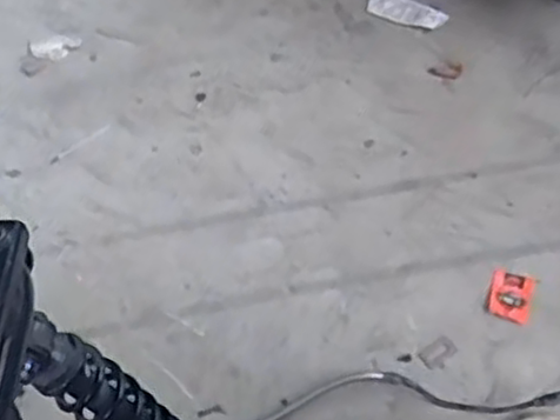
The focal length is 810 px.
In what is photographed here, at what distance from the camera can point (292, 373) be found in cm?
102.1

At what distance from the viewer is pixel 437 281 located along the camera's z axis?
109.6 cm

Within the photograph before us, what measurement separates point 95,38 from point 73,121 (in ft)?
0.558

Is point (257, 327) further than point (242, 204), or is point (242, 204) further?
point (242, 204)

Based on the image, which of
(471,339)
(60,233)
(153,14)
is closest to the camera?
(471,339)

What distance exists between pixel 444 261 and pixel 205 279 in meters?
0.323

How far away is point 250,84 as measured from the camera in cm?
127.9

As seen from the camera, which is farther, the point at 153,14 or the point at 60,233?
the point at 153,14

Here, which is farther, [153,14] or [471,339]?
[153,14]

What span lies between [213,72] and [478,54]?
428mm

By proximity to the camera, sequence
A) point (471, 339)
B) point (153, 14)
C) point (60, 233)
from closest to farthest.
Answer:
1. point (471, 339)
2. point (60, 233)
3. point (153, 14)

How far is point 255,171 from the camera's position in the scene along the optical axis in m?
1.189

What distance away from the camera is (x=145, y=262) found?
1.119 meters

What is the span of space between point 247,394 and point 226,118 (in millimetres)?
436

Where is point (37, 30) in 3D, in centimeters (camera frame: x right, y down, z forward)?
(-40.7, -30.2, 134.1)

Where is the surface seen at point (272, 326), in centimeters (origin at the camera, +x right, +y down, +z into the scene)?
(-1.1, 15.1, 105.9)

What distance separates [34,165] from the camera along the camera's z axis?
4.024ft

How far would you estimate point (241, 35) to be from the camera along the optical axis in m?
1.328

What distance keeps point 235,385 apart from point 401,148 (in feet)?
1.415

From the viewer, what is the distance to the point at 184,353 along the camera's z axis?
3.523 ft

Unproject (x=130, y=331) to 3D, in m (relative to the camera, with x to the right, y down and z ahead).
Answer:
(-0.208, 0.167, 1.116)

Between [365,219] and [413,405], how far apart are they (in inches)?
11.12

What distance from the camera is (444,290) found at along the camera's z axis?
3.571 feet
